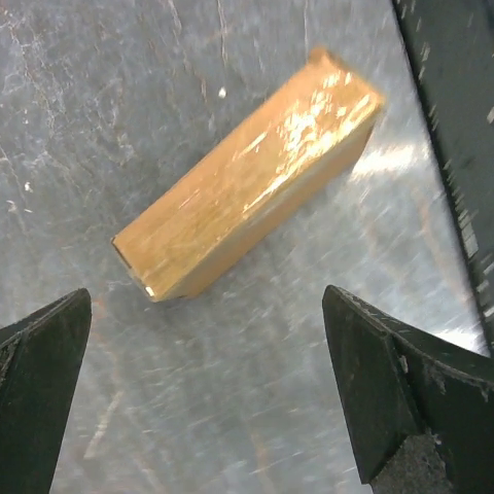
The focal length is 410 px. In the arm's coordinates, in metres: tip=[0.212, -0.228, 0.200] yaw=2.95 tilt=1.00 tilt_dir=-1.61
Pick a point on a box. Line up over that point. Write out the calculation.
Box: at (307, 134)
Spot straight below the gripper: (263, 293)
Gap right in the picture ≈ 0.039 m
Gap up in the picture ≈ 0.095 m
Picture right, in the arm's axes = (cos(yaw), sin(yaw)) = (cos(2.95), sin(2.95)) = (-0.982, 0.190)
Picture up, in the arm's axes = (-sin(yaw), cos(yaw)) = (-0.190, -0.982)
Move = gap right * picture right + gap up * picture up = 0.039 * (-0.982, 0.190) + 0.095 * (-0.190, -0.982) = (-0.056, -0.086) m
Goal = tip + move = (0.212, -0.228) + (-0.056, -0.086) = (0.156, -0.314) m
Length of the move = sqrt((-0.056)^2 + (-0.086)^2) = 0.103 m
Lined up to begin with (within 0.02 m)? 0.103 >= 0.02, so no
